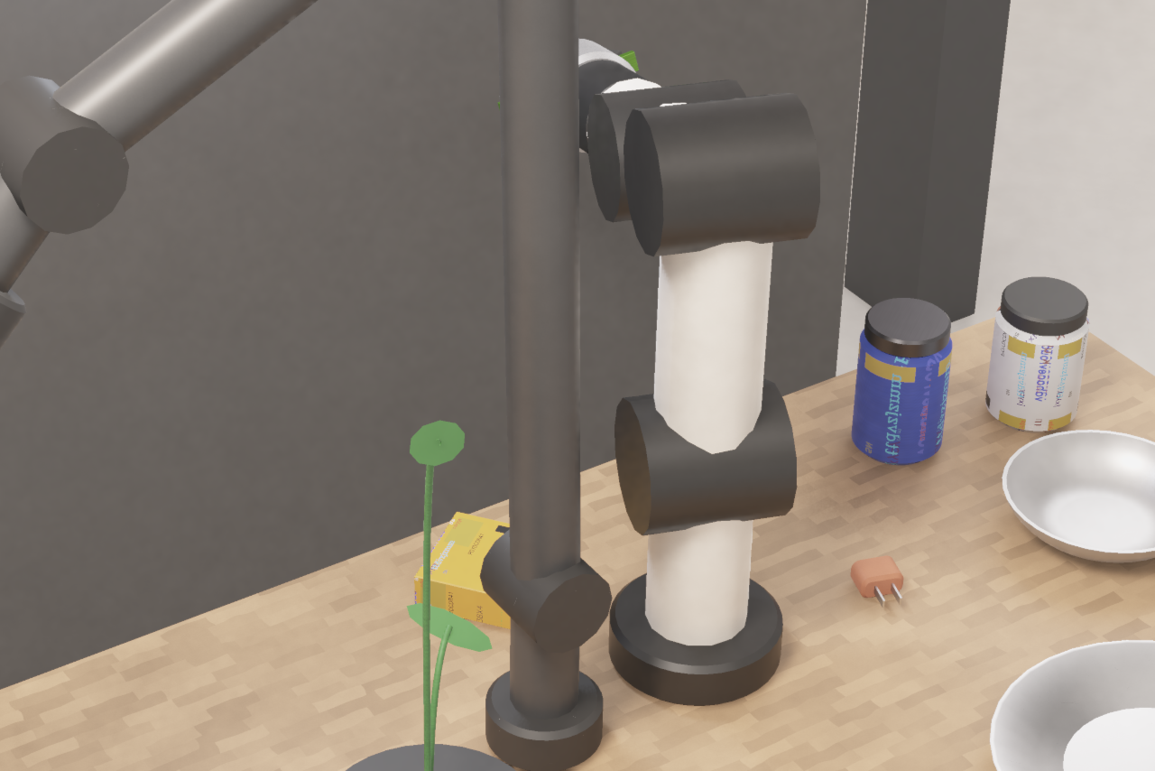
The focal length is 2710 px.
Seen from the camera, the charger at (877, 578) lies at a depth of 6.3 feet.
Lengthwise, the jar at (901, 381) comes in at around 0.4 feet.
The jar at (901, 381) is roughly 0.2 feet across.
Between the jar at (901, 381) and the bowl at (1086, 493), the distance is 0.5 feet.
